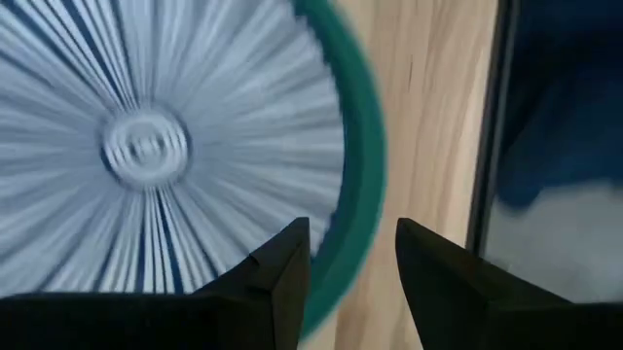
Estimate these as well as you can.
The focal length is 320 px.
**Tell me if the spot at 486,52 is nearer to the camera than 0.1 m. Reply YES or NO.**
NO.

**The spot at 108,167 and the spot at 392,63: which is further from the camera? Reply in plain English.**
The spot at 392,63, by depth.

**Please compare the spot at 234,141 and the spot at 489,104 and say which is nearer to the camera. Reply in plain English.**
The spot at 234,141 sits closer.

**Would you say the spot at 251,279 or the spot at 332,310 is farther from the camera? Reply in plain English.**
The spot at 332,310 is farther.

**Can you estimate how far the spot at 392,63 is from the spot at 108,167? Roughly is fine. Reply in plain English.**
About 0.19 m, straight-line.

